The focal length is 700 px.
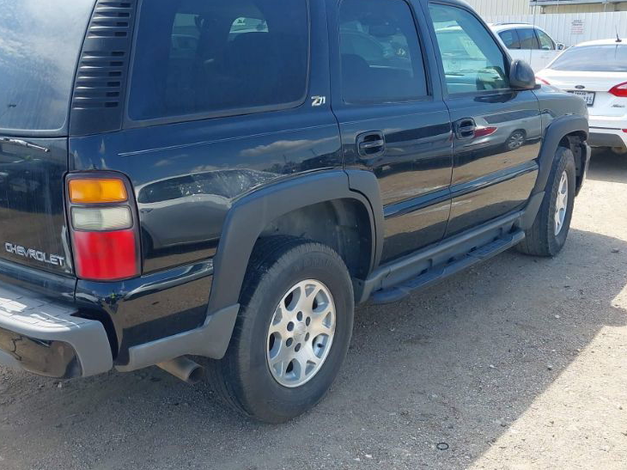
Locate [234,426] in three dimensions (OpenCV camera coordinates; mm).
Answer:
(-381, 927, 3366)

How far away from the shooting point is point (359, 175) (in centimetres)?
339

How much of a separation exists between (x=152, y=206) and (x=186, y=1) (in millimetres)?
863

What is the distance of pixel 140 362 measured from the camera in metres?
2.61

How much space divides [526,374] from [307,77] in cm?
204

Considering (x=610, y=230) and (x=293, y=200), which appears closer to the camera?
(x=293, y=200)

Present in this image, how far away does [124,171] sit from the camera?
7.94 ft

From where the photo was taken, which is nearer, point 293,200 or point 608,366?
point 293,200

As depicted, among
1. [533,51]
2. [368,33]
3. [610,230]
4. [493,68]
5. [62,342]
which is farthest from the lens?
[533,51]

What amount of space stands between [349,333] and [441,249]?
3.34 feet

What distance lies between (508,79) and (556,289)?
157cm

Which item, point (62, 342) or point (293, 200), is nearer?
point (62, 342)

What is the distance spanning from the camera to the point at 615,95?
8748 mm

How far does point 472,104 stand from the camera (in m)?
4.32

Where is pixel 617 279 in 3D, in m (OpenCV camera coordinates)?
(2.28, 0.34, 5.44)

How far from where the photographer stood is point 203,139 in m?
2.68

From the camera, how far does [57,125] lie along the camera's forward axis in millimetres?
2444

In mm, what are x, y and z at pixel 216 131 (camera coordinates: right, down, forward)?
(-386, -407, 2749)

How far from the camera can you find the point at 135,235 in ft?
8.11

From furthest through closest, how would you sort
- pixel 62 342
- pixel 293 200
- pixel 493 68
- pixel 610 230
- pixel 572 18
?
pixel 572 18
pixel 610 230
pixel 493 68
pixel 293 200
pixel 62 342

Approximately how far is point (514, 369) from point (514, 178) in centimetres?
146

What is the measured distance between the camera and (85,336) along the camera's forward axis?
2413 millimetres

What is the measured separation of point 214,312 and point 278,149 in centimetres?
74
